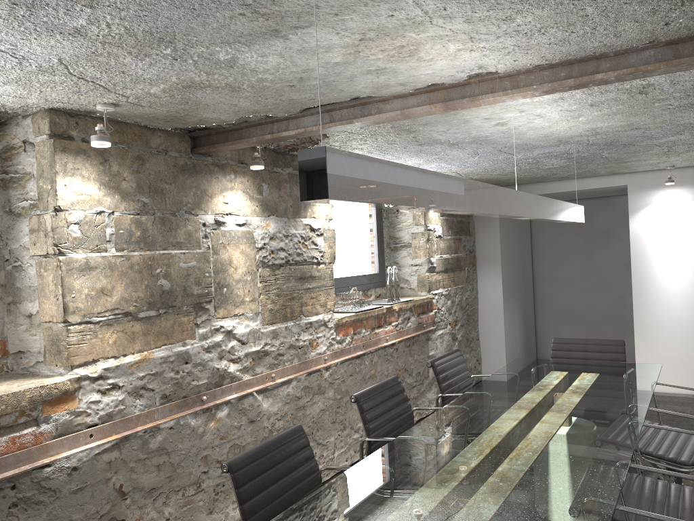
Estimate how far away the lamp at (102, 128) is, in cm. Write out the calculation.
Edges: (105, 102), (99, 148)
Real span ≈ 18.2 cm
Apparent span = √((105 - 99)² + (148 - 102)²) = 46 px
Focal length ≈ 600 px
Depth = focal length · real span / apparent span = 600 · 18.2 / 46 = 237.4 cm
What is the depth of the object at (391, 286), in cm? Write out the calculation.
Edges: (390, 266), (391, 301)
Real span ≈ 29.1 cm
Apparent span = √((391 - 390)² + (301 - 266)²) = 35 px
Depth = focal length · real span / apparent span = 600 · 29.1 / 35 = 498.9 cm
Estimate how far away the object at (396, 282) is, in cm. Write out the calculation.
Edges: (395, 265), (397, 300)
Real span ≈ 29.6 cm
Apparent span = √((397 - 395)² + (300 - 265)²) = 35 px
Depth = focal length · real span / apparent span = 600 · 29.6 / 35 = 507.4 cm
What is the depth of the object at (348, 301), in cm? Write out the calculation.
Edges: (334, 306), (360, 306)
Real span ≈ 19.5 cm
Apparent span = 360 - 334 = 26 px
Depth = focal length · real span / apparent span = 600 · 19.5 / 26 = 450.0 cm
